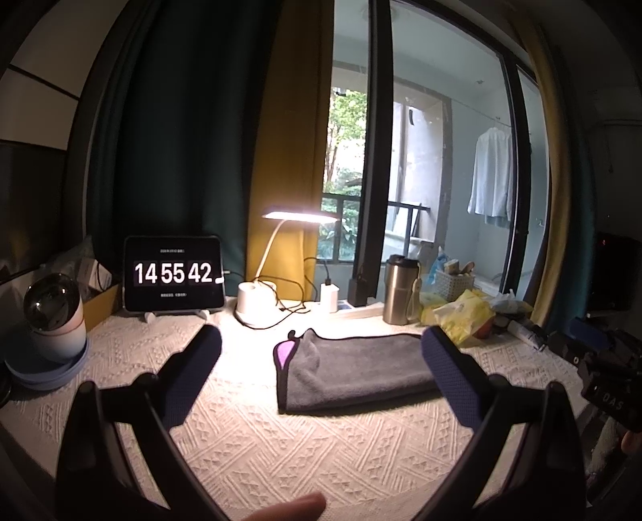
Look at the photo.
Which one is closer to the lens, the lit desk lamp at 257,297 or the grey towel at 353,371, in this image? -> grey towel
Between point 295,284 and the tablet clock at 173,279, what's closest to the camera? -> tablet clock at 173,279
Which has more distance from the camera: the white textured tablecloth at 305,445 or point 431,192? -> point 431,192
